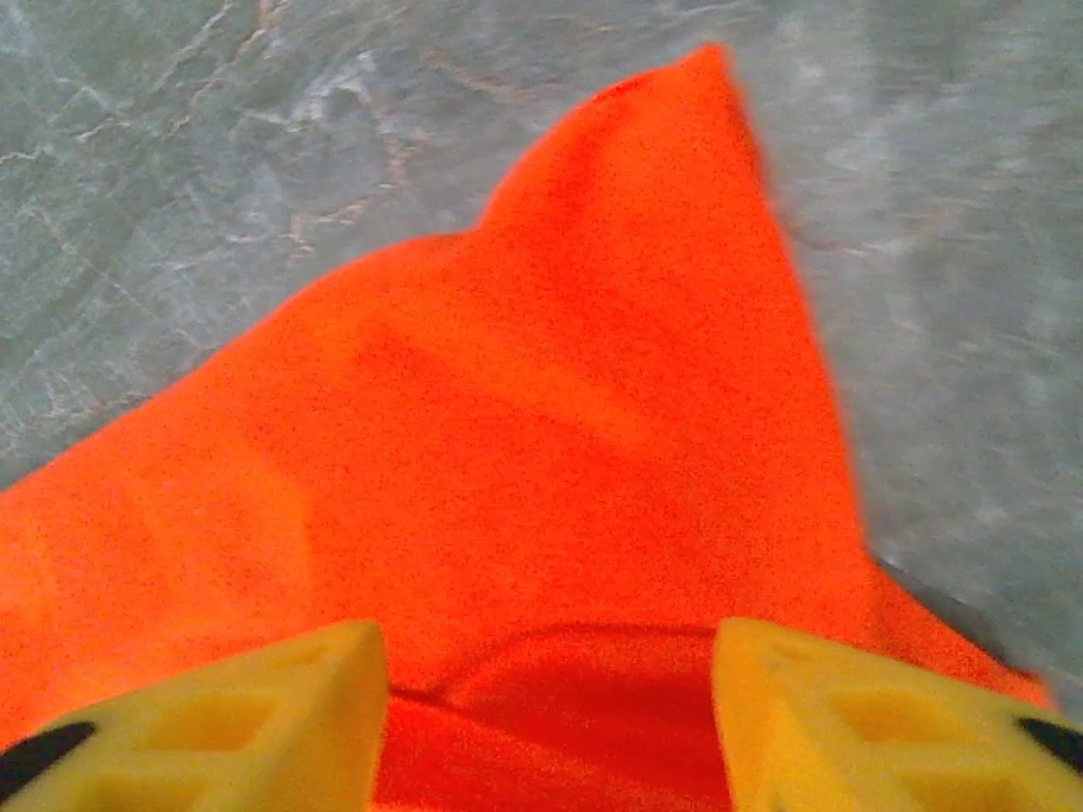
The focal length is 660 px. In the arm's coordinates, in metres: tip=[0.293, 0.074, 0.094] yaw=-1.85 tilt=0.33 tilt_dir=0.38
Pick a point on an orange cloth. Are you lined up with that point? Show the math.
Orange cloth: pixel (535, 438)
Going straight down, the gripper lands at: (602, 508)
Offset right in the picture ≈ -0.017 m
Offset up in the picture ≈ 0.013 m
Picture right, in the arm's axes = (cos(yaw), sin(yaw)) = (cos(-1.85), sin(-1.85)) = (-0.276, -0.961)
Picture up, in the arm's axes = (-sin(yaw), cos(yaw)) = (0.961, -0.276)
Move = offset right × picture right + offset up × picture up = -0.017 × (-0.276, -0.961) + 0.013 × (0.961, -0.276) = (0.017, 0.013) m
New position = tip + move = (0.293, 0.074) + (0.017, 0.013) = (0.310, 0.087) m
Length of the move = √(0.017² + 0.013²) = 0.021 m
Lined up (within 0.02 m)? 0.021 ≥ 0.02, so no
